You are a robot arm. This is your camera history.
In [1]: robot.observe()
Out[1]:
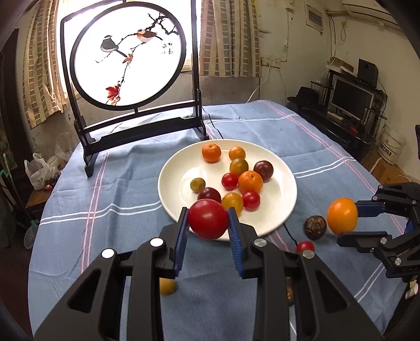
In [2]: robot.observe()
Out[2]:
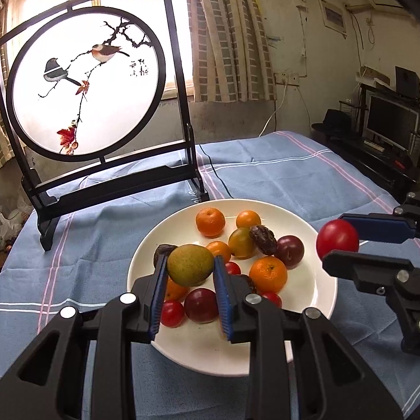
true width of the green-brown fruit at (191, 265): 2.7 cm
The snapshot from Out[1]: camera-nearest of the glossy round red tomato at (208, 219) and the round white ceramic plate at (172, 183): The glossy round red tomato
